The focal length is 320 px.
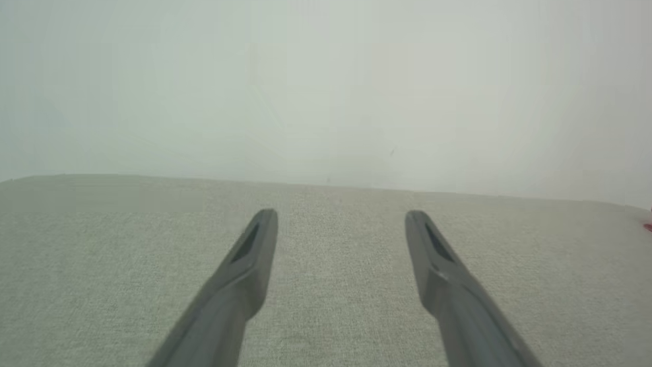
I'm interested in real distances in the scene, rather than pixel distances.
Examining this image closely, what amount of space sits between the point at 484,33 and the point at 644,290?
0.460m

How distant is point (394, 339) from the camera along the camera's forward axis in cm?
21.7

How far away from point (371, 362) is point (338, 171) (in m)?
0.454

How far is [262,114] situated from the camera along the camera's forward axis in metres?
0.568

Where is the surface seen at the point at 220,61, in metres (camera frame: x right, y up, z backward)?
(-0.169, 0.194, -0.525)

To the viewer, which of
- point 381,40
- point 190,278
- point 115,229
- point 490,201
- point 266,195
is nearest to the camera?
point 190,278

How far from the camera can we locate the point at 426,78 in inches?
23.02

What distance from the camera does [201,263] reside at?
0.263 metres

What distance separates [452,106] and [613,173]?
48.0 cm

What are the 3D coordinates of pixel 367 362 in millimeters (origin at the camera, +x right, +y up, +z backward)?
(27, -118, -200)

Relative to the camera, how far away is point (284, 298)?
23.9 cm

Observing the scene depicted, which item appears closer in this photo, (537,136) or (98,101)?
(98,101)

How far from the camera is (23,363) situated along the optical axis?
0.174 meters

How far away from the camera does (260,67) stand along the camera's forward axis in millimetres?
538

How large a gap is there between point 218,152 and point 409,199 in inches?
13.77

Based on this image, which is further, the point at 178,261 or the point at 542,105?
the point at 542,105

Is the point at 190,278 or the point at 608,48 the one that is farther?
the point at 608,48

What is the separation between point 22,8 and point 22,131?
187mm

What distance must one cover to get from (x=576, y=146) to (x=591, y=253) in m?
0.440

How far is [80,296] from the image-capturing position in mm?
221

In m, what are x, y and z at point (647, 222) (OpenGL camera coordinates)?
(0.521, -0.061, -0.486)

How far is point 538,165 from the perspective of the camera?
695 mm

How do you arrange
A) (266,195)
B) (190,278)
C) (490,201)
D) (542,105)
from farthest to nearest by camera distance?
(542,105) > (490,201) > (266,195) > (190,278)
